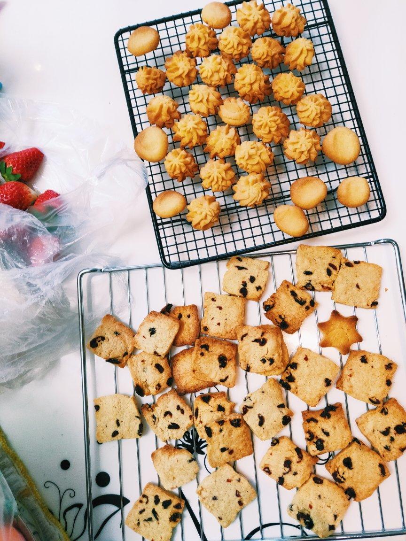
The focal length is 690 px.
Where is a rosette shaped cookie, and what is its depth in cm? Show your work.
Position in the image: (253, 156)
Endpoints: (235, 152), (273, 160)
Size in the image = √((273 − 235)² + (160 − 152)²) = 39 px
Physical size ≈ 3.9 cm
Depth = focal length × physical size ÷ size in the image = 690 × 3.9 ÷ 39 = 69.0 cm
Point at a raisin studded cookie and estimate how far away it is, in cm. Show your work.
Position in the image: (358, 470)
Endpoints: (336, 454), (378, 486)
Size in the image = √((378 − 336)² + (486 − 454)²) = 53 px
Physical size ≈ 5.4 cm
Depth = focal length × physical size ÷ size in the image = 690 × 5.4 ÷ 53 = 70.3 cm
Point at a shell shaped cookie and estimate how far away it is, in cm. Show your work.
Position in the image: (252, 83)
Endpoints: (241, 66), (262, 99)
Size in the image = √((262 − 241)² + (99 − 66)²) = 39 px
Physical size ≈ 4.0 cm
Depth = focal length × physical size ÷ size in the image = 690 × 4.0 ÷ 39 = 70.8 cm
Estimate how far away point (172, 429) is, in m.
0.718
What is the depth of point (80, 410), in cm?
74.3
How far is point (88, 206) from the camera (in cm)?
73.1
